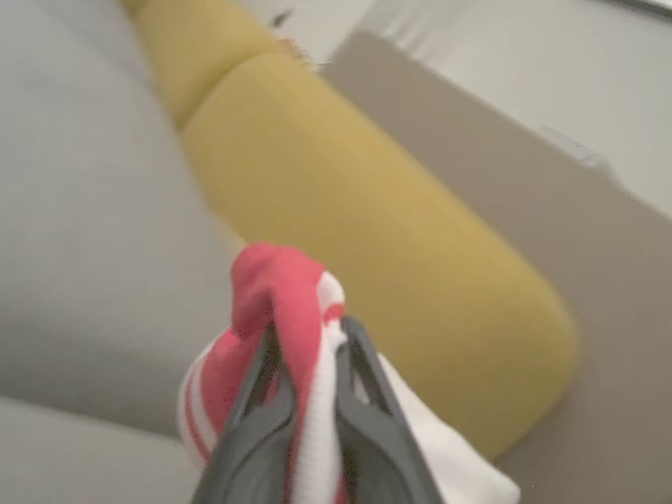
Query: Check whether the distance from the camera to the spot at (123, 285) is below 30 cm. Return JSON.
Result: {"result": false}
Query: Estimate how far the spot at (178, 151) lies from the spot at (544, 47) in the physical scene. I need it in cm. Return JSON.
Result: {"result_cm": 105.2}
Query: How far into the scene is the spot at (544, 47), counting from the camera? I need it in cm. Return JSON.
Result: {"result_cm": 158.1}
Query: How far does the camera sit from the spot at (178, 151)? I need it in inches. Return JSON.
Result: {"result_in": 47.5}
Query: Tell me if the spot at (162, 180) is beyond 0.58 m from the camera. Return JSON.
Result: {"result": true}
